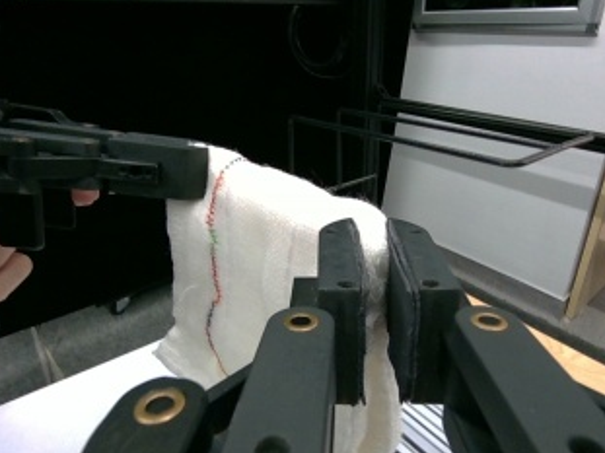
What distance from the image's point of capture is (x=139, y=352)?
1.569 feet

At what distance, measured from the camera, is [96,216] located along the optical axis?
4.508ft

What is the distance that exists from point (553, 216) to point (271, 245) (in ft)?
4.755

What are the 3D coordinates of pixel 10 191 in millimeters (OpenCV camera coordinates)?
(-107, -13, 163)

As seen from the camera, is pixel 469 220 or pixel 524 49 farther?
pixel 469 220

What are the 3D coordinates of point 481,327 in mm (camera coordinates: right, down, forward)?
(29, 17, 67)

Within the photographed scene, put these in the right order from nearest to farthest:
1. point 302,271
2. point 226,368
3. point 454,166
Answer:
point 302,271, point 226,368, point 454,166

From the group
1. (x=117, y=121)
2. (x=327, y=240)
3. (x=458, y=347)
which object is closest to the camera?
(x=458, y=347)

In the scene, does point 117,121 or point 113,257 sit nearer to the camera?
point 117,121

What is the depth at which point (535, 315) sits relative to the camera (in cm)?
142.4

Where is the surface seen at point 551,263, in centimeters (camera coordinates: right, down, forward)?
(85.1, 12.6, 137.8)

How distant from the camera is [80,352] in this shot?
55.69 inches

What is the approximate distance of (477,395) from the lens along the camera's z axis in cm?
6.0

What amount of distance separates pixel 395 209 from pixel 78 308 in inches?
50.73

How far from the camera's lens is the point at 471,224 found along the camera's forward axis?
159.0 centimetres

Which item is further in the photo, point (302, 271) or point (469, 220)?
point (469, 220)

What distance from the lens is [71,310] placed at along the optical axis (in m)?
1.442

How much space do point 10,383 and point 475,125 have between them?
1.552 metres

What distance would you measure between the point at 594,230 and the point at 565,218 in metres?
0.090

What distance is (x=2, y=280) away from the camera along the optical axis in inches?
8.10

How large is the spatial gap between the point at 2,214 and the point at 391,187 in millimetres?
1772

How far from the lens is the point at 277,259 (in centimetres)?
14.4

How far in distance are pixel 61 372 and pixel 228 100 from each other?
988 mm
